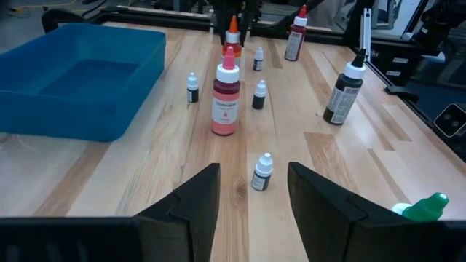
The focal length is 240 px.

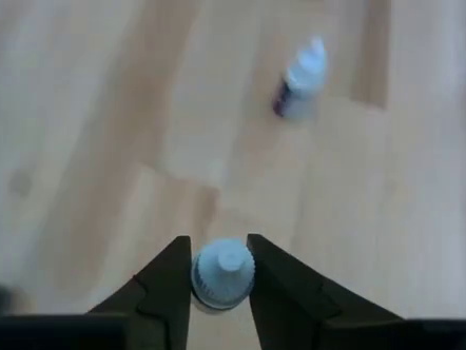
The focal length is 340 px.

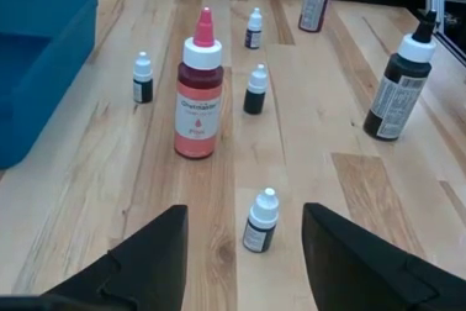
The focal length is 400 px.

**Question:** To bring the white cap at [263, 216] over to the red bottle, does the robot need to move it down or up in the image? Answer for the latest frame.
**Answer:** up

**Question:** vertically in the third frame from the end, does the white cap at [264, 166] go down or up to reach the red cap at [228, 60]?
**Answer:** up

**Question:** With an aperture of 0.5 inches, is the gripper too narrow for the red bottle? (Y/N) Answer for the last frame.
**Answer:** Y

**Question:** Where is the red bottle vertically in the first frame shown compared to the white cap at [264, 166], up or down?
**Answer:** up

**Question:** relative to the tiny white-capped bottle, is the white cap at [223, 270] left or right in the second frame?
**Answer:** left

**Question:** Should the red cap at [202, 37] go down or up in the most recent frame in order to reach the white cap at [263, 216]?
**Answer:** down

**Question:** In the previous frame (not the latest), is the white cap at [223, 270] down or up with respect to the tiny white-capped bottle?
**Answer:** down

